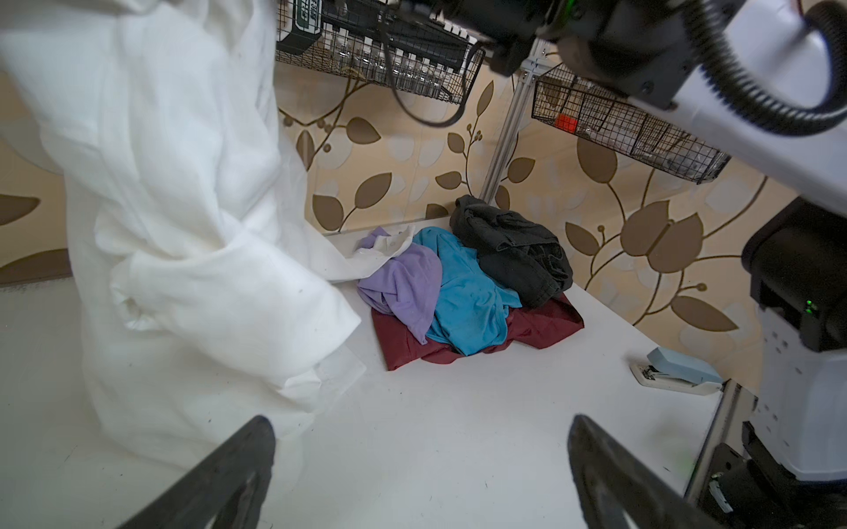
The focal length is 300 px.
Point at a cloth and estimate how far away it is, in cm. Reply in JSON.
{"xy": [519, 248], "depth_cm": 64.4}
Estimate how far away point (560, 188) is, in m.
0.817
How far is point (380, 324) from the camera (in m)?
0.497
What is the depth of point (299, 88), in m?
0.515
